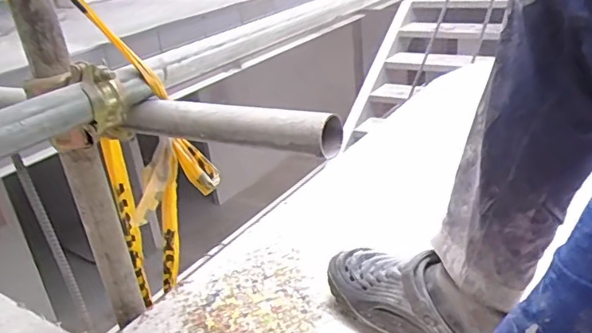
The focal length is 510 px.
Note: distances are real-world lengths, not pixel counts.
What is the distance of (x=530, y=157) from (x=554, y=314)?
0.19 m

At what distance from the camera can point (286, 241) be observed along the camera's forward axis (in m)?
0.93

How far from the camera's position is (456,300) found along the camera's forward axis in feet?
2.00

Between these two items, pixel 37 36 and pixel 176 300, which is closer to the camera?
pixel 37 36

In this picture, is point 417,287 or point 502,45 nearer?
point 502,45

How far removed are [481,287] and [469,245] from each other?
0.05 meters

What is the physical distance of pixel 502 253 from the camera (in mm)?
554

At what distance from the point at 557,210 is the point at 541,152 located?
0.256 feet

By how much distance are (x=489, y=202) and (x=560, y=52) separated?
0.17 meters

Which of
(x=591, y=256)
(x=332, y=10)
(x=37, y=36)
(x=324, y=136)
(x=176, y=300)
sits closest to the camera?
(x=591, y=256)

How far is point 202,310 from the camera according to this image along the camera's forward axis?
2.560 feet

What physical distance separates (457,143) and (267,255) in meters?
1.00

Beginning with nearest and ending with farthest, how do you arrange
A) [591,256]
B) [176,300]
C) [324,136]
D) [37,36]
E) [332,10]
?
[591,256]
[324,136]
[37,36]
[176,300]
[332,10]

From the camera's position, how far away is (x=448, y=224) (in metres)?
0.62

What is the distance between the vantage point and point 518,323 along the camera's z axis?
391mm

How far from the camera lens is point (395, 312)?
67.0 centimetres

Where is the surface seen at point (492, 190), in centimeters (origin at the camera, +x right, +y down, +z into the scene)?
(20.7, 2.6, 54.3)

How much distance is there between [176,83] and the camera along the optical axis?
69.8 cm

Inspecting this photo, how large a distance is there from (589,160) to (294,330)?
0.43 m

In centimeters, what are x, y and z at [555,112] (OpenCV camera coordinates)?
(24.4, -5.0, 48.2)

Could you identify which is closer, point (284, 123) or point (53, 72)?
point (284, 123)

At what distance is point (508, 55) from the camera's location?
0.53m

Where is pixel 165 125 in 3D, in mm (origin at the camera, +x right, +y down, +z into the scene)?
(-162, -51, 636)
